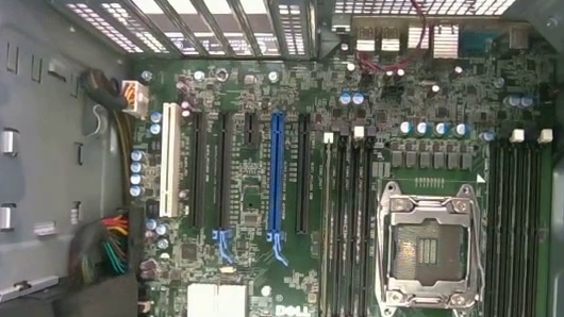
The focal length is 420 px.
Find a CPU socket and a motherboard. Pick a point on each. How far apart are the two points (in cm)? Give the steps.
CPU socket: at (428, 262), depth ≈ 31.4 cm
Motherboard: at (352, 205), depth ≈ 31.9 cm
Offset across the image ≈ 7.0 cm
Depth offset = 31.9 - 31.4 = 0.5 cm
Straight-line distance = √(offset across the image² + depth offset²) = √(7.0² + 0.5²) = 7.0 cm
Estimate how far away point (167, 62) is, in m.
0.329
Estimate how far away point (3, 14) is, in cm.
20.4
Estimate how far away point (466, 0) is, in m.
0.259
